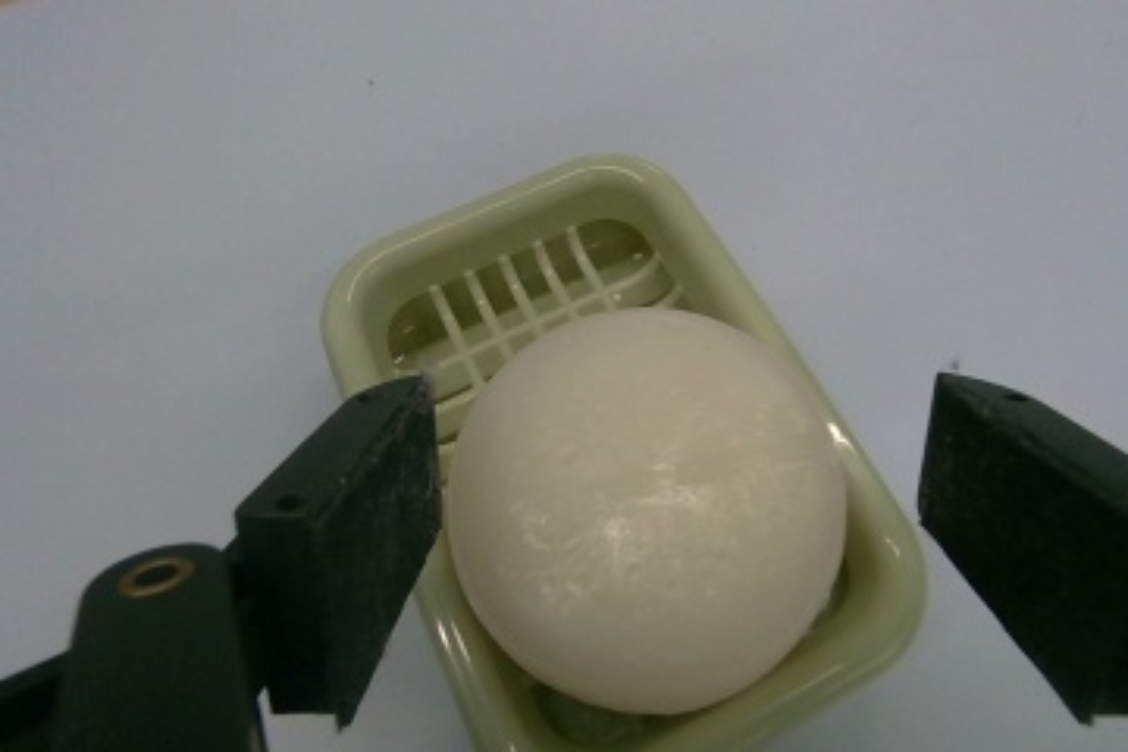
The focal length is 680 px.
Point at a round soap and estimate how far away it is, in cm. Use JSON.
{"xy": [647, 493], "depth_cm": 10.4}
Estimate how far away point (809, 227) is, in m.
0.184
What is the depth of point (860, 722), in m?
0.137
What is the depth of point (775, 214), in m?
0.186
